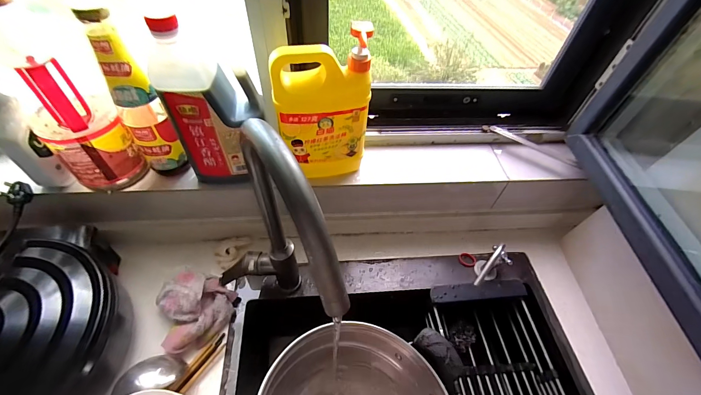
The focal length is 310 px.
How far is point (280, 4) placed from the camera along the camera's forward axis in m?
0.43

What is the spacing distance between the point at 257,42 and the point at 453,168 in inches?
16.69

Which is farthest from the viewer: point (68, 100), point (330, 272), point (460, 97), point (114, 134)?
point (460, 97)

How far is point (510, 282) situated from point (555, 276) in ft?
0.33

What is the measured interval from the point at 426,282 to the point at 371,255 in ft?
0.39

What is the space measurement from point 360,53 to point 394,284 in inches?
16.06

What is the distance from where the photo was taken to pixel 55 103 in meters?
0.38

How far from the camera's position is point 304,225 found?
224mm

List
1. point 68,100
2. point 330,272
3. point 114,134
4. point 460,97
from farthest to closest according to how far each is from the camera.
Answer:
1. point 460,97
2. point 114,134
3. point 68,100
4. point 330,272

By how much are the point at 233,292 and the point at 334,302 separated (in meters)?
0.35

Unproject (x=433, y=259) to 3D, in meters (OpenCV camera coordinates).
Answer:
(0.169, 0.127, 0.644)

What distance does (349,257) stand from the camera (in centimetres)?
62.8

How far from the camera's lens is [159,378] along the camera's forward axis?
445 millimetres

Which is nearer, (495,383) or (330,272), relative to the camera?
(330,272)

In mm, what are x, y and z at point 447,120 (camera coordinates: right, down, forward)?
(207, -165, 669)

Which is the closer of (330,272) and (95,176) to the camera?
(330,272)

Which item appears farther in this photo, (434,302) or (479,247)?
(479,247)

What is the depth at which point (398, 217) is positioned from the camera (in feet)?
2.16

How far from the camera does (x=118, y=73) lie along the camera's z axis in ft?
1.34

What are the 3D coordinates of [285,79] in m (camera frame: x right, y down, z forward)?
(-0.087, -0.159, 0.423)

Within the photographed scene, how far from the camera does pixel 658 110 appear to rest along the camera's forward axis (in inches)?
20.05

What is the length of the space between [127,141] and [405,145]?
0.49 m

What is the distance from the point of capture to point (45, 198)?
1.714 feet
